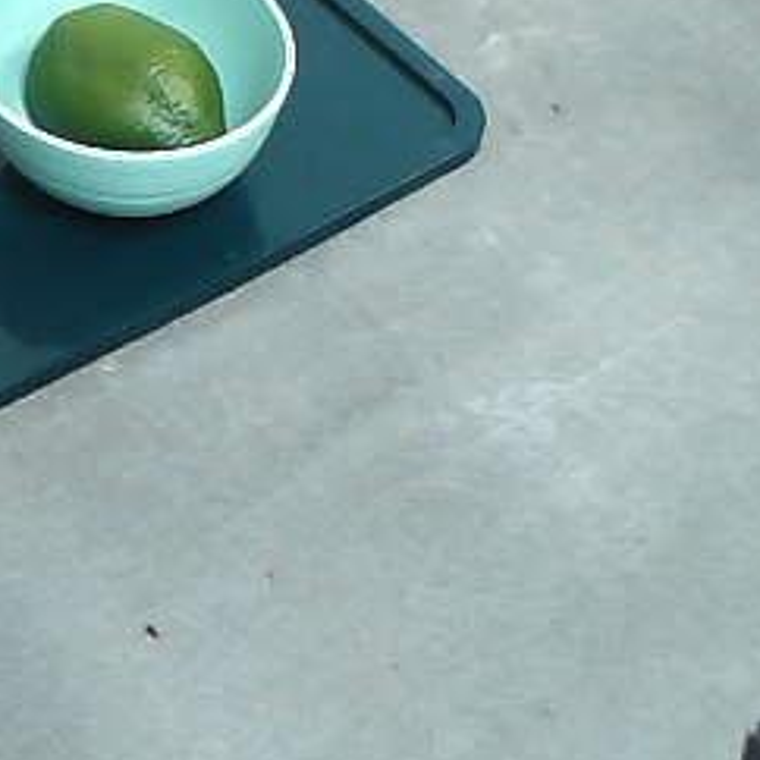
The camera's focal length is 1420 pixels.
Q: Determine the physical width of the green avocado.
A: The width of the green avocado is 6.9 cm.
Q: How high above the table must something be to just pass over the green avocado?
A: Measured up from the table, the highest point of the green avocado is at 5.9 cm.
